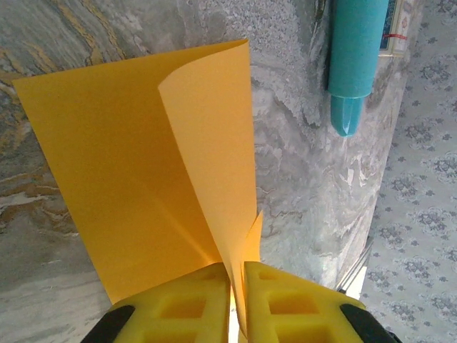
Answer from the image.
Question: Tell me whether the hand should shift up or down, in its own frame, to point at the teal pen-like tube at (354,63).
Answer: For pointing at the teal pen-like tube at (354,63), the required vertical shift in the gripper's frame is up.

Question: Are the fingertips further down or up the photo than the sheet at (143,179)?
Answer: The fingertips are further down in the photo.

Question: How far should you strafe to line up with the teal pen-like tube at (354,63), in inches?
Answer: The TCP must translate sideways to align with the teal pen-like tube at (354,63), by 3.3 inches to the right.

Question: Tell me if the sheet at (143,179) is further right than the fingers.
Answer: no

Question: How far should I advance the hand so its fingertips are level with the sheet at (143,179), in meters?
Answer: Projected onto the approach axis, the distance from the fingertips to the sheet at (143,179) comes to 0.023 meters.

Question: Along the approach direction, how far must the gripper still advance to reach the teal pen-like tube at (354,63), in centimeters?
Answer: The forward offset of the teal pen-like tube at (354,63) from the gripper's fingertips along the approach axis is 14.3 centimeters.

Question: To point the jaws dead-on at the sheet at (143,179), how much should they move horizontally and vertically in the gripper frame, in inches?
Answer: Aligning the claw with the sheet at (143,179) in the tool frame takes 1.3 inches to the left and 1.0 inches up.

